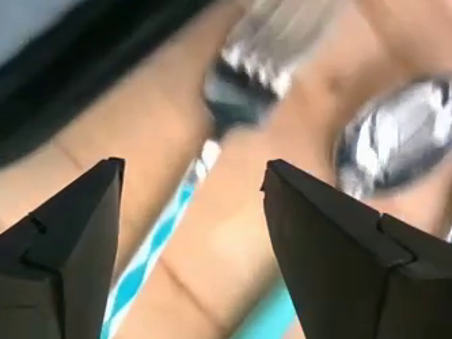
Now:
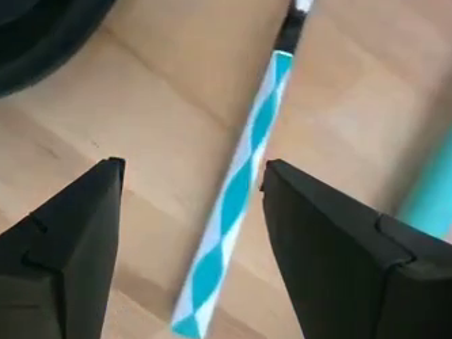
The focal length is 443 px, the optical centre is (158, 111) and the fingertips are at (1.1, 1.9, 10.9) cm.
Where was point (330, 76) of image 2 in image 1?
[222, 205]
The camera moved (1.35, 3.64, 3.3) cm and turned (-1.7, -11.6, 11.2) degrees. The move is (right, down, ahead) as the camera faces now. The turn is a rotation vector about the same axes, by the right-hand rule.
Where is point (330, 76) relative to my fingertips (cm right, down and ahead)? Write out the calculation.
Match in image 1: (222, 205)
Lens distortion: small
Corrected for the turn = (222, 205) rotated by (1.7, 11.6, -11.2) degrees = (334, 172)
Disparity in y = 172 - 76 = 96 px
Pixels from centre = 172 - 111 = 61 px
Depth = (focal length · move down - pixels from centre · move ahead) / disparity = (443 · 3.64 - 61 · 3.3) / 96 = (1612.52 - 201.3) / 96 = 1411.22 / 96 = 14.7 cm
Right of the camera = (x - centre x) · depth / focal length = (330 - 158) · 14.7 / 443 = 5.7 cm
Down from the camera = (y - centre y) · depth / focal length = (76 - 111) · 14.7 / 443 = -1.2 cm
From the fingertips = (right, down, depth) - fingertips = (5.7, -1.2, 14.7) - (1.1, 1.9, 10.9) = (4.6, -3.1, 3.8) cm
Would the fingertips close on that exact spot? no
